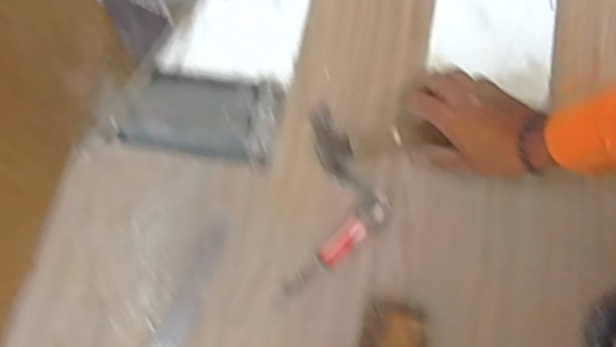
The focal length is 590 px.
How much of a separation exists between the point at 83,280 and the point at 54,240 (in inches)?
2.25

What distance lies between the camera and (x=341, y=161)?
667 mm

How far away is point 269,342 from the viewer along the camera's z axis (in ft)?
2.000

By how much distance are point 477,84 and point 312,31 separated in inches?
9.04

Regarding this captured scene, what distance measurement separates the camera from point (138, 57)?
74.1 centimetres

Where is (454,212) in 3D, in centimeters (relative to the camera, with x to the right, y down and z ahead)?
(16.2, 4.4, 65.4)

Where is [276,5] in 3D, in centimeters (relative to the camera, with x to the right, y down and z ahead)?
(-4.1, -21.7, 75.9)

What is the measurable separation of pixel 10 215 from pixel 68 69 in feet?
0.574

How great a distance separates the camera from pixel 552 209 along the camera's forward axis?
0.657m

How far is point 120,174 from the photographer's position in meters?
0.681

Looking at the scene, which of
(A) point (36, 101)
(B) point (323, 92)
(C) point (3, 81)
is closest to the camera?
(C) point (3, 81)

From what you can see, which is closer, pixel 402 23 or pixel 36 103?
pixel 36 103

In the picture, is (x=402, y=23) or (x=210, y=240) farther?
(x=402, y=23)

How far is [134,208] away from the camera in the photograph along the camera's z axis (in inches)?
26.22

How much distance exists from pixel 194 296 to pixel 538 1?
0.546 metres

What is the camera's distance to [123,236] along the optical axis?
65.4 centimetres

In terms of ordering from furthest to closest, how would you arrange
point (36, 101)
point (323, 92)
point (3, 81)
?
point (323, 92), point (36, 101), point (3, 81)

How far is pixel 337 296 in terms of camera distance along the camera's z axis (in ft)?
2.052

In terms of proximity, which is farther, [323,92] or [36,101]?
[323,92]

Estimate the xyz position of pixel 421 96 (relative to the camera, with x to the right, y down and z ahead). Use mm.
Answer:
(117, -80, 608)

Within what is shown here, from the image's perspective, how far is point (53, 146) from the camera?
647mm

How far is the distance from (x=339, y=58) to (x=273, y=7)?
12.2 cm

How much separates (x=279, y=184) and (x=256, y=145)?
60mm
